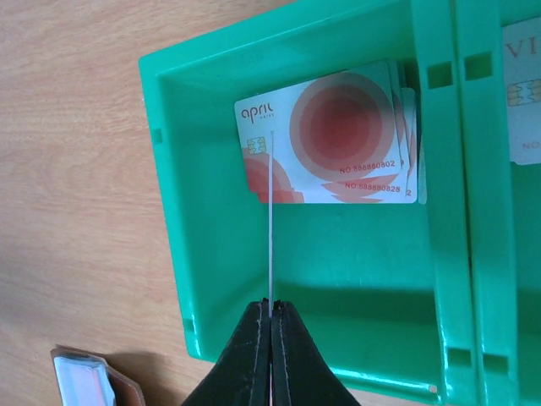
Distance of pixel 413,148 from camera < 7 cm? no
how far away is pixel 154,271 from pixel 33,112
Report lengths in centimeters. 19.3 cm
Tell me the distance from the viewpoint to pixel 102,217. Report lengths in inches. 11.4 in
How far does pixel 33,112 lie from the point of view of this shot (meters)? 0.308 m
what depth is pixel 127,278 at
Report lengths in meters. 0.288 m
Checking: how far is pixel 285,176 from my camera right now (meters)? 0.187 m
